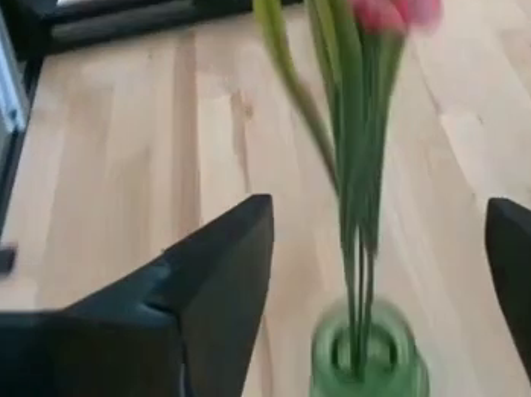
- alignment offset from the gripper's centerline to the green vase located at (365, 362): Right by 0.3 cm; down by 12.9 cm.
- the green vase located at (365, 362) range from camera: 23.2 cm.
